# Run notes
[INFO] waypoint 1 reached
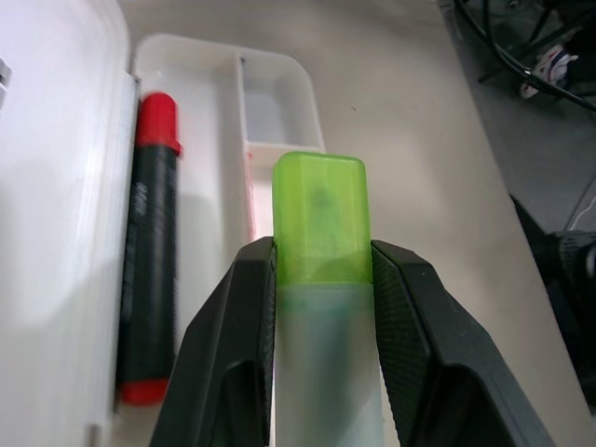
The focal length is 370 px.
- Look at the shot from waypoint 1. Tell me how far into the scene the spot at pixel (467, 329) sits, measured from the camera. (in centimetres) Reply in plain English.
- 6.3 cm from the camera.
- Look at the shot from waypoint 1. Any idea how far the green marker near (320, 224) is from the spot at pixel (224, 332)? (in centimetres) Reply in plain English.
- 3.9 cm or so.
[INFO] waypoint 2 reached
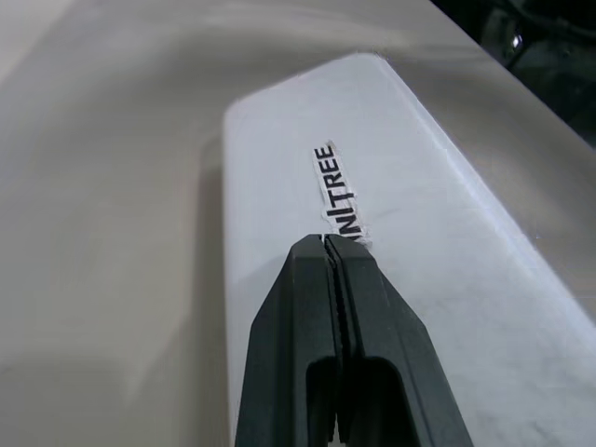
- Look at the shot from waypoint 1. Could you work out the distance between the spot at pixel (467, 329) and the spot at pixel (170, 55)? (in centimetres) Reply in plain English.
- Looks like 17.9 cm.
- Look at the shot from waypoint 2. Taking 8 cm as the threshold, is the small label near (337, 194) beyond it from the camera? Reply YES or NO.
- YES.
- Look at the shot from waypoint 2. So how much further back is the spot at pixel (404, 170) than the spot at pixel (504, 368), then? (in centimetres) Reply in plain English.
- 4.0 cm, approximately.
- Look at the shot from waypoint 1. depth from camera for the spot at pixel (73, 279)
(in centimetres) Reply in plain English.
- The spot at pixel (73, 279) sits about 12.2 cm away.
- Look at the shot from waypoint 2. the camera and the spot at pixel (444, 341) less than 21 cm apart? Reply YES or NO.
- YES.
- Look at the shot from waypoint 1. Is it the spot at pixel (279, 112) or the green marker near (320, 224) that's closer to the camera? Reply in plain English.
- The green marker near (320, 224) is nearer.
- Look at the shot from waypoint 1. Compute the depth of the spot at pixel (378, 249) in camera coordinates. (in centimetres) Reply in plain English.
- Estimated at 9.0 cm.
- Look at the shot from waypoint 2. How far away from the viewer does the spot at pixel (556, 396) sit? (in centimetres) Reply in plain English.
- That's 7.6 cm.
